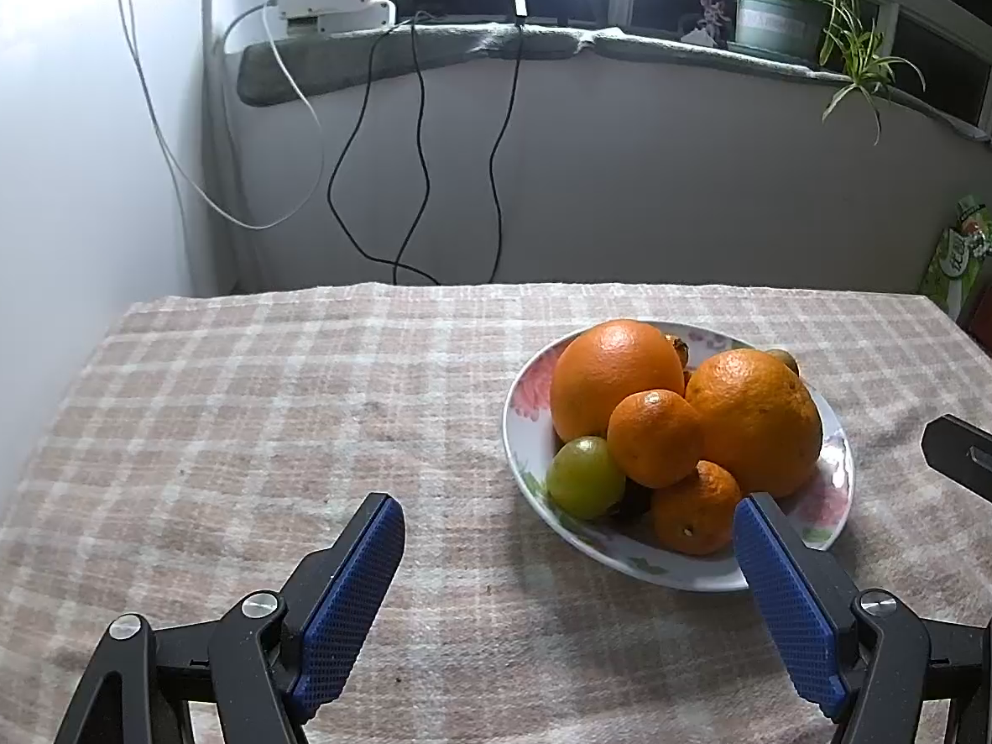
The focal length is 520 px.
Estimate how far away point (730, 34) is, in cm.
110.1
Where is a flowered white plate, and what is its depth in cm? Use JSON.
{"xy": [819, 510], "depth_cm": 21.3}
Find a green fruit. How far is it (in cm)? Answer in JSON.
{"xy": [586, 479], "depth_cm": 19.6}
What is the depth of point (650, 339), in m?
0.237
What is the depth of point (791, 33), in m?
0.574
